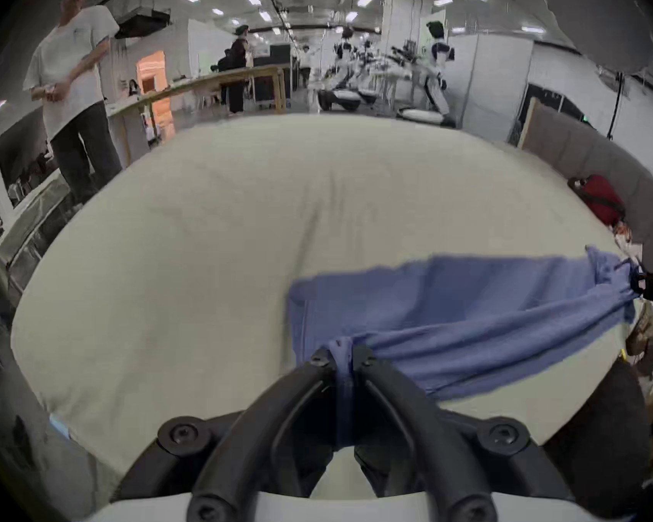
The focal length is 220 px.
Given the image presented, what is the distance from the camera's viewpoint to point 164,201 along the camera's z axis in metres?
0.350

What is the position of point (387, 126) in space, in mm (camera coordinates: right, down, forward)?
(235, -536, 737)

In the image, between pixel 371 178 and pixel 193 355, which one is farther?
pixel 371 178

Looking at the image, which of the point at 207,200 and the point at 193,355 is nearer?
the point at 193,355

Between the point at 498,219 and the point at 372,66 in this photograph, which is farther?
the point at 372,66

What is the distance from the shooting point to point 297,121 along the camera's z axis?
2.467ft

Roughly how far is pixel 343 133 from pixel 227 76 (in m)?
1.328

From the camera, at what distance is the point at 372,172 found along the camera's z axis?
403 millimetres

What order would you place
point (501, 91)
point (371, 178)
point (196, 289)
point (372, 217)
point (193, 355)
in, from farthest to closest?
point (501, 91) > point (371, 178) > point (372, 217) > point (196, 289) > point (193, 355)

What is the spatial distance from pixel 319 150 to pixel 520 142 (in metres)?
1.378

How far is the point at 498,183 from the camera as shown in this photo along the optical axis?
42.9cm

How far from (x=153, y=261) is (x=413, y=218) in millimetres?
378

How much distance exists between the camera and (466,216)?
0.309 m

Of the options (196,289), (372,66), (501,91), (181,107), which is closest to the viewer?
(196,289)

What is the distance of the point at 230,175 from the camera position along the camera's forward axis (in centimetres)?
40.2

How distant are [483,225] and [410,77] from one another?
3.827m

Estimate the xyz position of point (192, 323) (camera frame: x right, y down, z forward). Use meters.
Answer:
(-0.134, 0.063, 0.188)

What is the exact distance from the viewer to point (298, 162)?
1.425ft

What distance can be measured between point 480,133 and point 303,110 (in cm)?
299.3

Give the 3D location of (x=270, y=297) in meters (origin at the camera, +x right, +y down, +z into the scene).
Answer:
(-0.056, 0.037, 0.212)

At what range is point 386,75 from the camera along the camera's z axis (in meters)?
2.661

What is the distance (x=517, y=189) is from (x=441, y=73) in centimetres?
218.5

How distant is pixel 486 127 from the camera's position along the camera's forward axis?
203.5 centimetres
